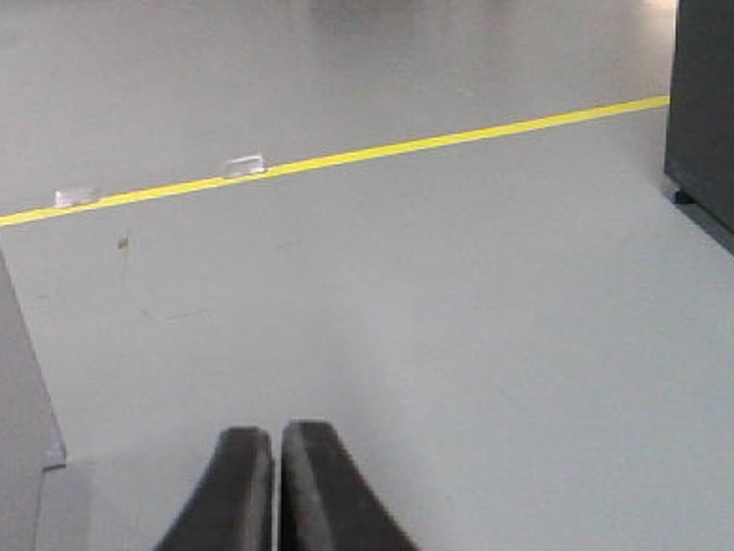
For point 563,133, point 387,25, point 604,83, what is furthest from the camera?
point 387,25

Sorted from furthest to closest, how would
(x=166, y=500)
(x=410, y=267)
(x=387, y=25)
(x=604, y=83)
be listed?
(x=387, y=25) → (x=604, y=83) → (x=410, y=267) → (x=166, y=500)

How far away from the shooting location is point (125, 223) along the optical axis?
2.179m

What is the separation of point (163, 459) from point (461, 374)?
514mm

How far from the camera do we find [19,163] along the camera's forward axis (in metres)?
2.553

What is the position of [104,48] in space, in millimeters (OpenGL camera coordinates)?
(-974, 847, -3387)

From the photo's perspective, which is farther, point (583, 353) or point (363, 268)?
point (363, 268)

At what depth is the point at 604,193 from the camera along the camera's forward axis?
208.4cm

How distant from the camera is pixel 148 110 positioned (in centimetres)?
280.0

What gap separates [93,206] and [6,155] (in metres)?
0.523

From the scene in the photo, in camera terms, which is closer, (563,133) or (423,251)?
(423,251)

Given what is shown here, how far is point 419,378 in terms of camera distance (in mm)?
1589

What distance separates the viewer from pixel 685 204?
200.6 cm

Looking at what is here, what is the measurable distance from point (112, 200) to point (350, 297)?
0.811m

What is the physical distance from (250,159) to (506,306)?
37.18 inches

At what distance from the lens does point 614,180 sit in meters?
2.132

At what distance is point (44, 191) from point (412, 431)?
137.5cm

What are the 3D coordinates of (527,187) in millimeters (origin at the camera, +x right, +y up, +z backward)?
(355, 196, -2135)

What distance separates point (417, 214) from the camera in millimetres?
2085

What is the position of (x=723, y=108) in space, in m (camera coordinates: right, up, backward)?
(0.637, 0.301, -1.766)

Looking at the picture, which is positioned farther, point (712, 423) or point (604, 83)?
point (604, 83)

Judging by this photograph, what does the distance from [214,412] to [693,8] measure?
1147mm

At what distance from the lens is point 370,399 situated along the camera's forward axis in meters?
1.554
